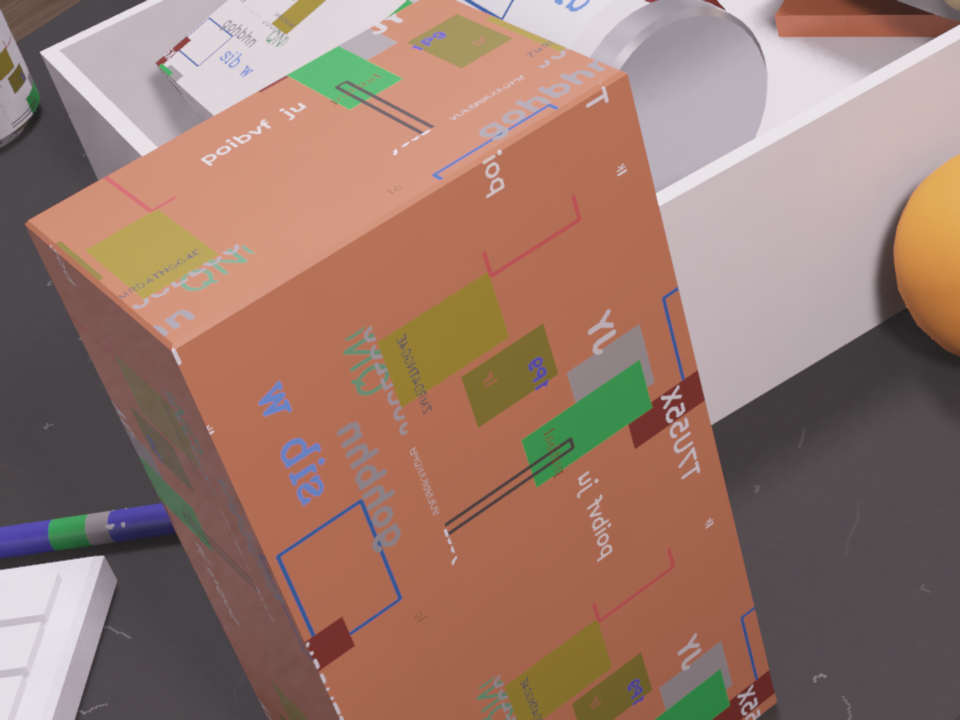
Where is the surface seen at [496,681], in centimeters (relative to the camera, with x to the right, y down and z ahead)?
(0.3, 6.5, 36.9)

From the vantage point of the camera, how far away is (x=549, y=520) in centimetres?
35.9

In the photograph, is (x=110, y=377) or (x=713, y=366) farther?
(x=713, y=366)

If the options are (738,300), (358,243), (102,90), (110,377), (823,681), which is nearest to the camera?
(358,243)

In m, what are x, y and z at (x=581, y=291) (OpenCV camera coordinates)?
(0.019, -0.013, 0.340)

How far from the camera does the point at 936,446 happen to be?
48.1cm

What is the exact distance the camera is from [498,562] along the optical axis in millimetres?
356

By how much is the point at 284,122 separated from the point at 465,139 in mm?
41

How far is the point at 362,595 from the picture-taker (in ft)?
1.11

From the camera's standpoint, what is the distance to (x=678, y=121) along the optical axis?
569 mm

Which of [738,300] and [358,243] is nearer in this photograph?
[358,243]

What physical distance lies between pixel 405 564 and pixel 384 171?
7.5 centimetres

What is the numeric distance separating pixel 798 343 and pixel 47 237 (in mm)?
248

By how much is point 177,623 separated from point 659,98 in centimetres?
21.5

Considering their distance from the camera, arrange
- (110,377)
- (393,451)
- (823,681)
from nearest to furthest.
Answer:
(393,451) < (110,377) < (823,681)

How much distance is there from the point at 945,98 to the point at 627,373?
0.19m

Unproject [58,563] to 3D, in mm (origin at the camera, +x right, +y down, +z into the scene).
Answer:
(-119, 57, 515)

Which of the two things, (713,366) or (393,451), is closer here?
(393,451)

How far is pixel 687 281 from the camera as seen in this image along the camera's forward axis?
0.48 m

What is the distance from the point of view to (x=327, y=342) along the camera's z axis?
1.021ft

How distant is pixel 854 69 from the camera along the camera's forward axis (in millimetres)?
633

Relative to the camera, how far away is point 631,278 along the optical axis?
347 millimetres

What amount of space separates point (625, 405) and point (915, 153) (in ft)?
0.60
